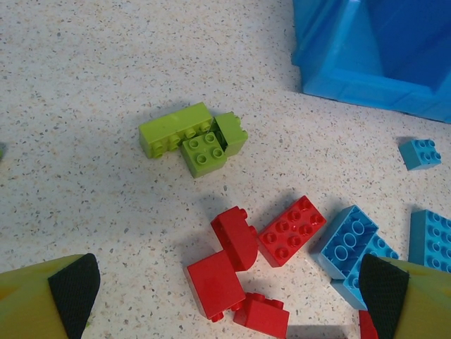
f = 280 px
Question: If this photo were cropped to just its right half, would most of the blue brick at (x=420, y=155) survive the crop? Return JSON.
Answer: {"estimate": "yes"}

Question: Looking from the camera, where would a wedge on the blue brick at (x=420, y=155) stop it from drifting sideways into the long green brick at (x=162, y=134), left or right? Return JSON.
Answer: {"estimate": "left"}

